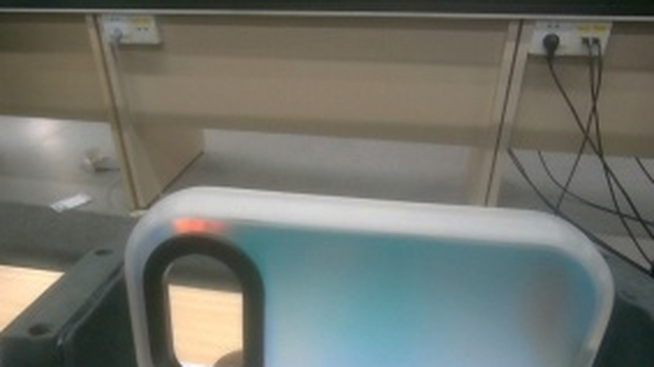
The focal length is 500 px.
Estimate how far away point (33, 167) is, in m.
2.16
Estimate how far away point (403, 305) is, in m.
0.07
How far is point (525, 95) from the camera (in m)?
1.36
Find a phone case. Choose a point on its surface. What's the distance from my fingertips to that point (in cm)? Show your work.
Where the fingertips would meet: at (335, 258), depth ≈ 11.2 cm
Phone case: at (426, 308), depth ≈ 7.4 cm
Ahead = object depth - fingertip depth = 7.4 - 11.2 = -3.8 cm
Right of the fingertips ≈ 1.0 cm
Down from the fingertips ≈ 0.5 cm
Straight-line distance = sqrt(ahead^2 + right^2 + down^2) = sqrt((-3.8)^2 + 1.0^2 + 0.5^2) = 4.0 cm
